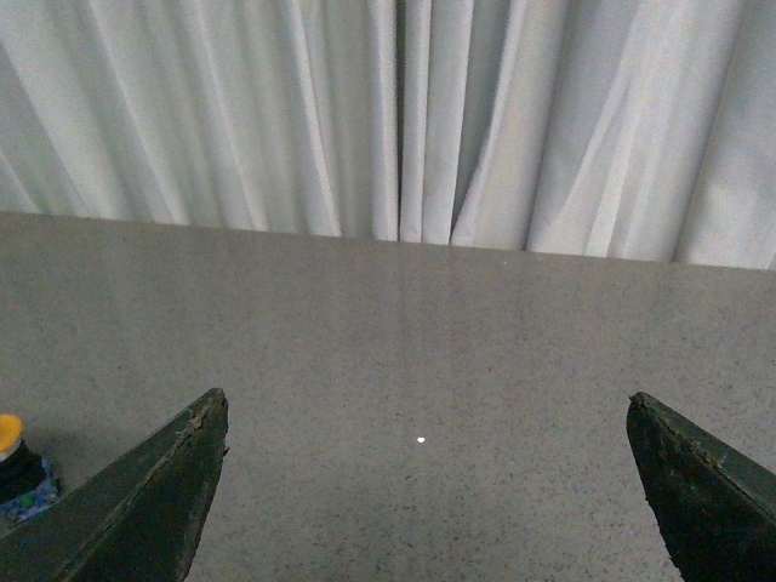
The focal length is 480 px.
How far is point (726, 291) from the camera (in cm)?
55.7
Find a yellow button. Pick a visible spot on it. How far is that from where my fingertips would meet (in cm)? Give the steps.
Where the fingertips would meet: at (426, 405), depth ~ 10.0 cm
Yellow button: at (10, 437), depth ~ 31.3 cm
Ahead = object depth - fingertip depth = 31.3 - 10.0 = 21.3 cm
Right of the fingertips ~ -25.5 cm
Down from the fingertips ~ 6.9 cm
Total distance = sqrt(ahead**2 + right**2 + down**2) = sqrt(21.3**2 + (-25.5)**2 + 6.9**2) = 33.9 cm
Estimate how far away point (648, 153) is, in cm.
55.3
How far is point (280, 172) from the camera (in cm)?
70.6
